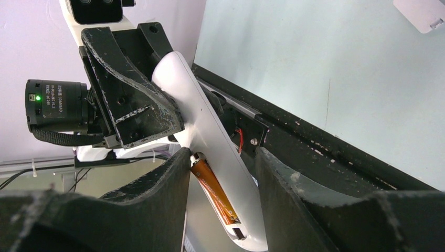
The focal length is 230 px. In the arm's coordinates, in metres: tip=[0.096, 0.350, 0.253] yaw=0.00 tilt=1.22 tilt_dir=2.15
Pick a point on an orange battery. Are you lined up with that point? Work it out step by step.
Orange battery: at (213, 191)
Where the gripper would land, going straight down: (378, 142)
Offset right in the picture ≈ 0.003 m
Offset up in the picture ≈ -0.024 m
Picture right, in the arm's axes = (cos(yaw), sin(yaw)) = (cos(0.00), sin(0.00)) = (1.000, 0.000)
Picture up, in the arm's axes = (-sin(yaw), cos(yaw)) = (0.000, 1.000)
Move = offset right * picture right + offset up * picture up = 0.003 * (1.000, 0.000) + (-0.024) * (0.000, 1.000) = (0.003, -0.024) m
Target = tip + move = (0.096, 0.350) + (0.003, -0.024) = (0.099, 0.326) m
Length of the move = sqrt(0.003^2 + (-0.024)^2) = 0.024 m
Lined up (within 0.02 m)? 0.024 >= 0.02, so no
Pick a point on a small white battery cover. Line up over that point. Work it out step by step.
Small white battery cover: at (422, 13)
Where the gripper would land, going straight down: (378, 142)
Offset right in the picture ≈ 0.045 m
Offset up in the picture ≈ 0.144 m
Picture right, in the arm's axes = (cos(yaw), sin(yaw)) = (cos(0.00), sin(0.00)) = (1.000, 0.000)
Picture up, in the arm's axes = (-sin(yaw), cos(yaw)) = (0.000, 1.000)
Move = offset right * picture right + offset up * picture up = 0.045 * (1.000, 0.000) + 0.144 * (0.000, 1.000) = (0.045, 0.144) m
Target = tip + move = (0.096, 0.350) + (0.045, 0.144) = (0.141, 0.494) m
Length of the move = sqrt(0.045^2 + 0.144^2) = 0.151 m
Lined up to begin with (within 0.02 m)? 0.151 >= 0.02, so no
